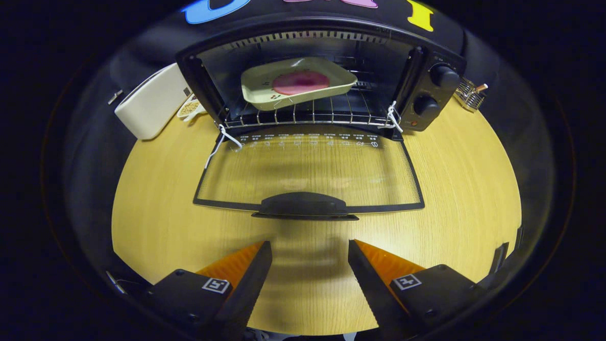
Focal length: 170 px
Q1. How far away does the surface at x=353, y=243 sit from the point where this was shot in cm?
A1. about 13.2 centimeters

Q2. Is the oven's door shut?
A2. No, the oven's door is open.

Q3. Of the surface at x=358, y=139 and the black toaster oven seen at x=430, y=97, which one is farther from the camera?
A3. the surface at x=358, y=139

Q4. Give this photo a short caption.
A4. Open toaster oven with a dish inside

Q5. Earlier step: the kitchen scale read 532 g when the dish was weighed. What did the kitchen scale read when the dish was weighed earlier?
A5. 532 g

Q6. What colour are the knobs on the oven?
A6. Black

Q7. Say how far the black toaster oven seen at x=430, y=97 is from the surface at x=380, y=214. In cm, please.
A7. about 18.6 centimeters

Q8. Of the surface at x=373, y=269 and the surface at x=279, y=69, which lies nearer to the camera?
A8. the surface at x=373, y=269

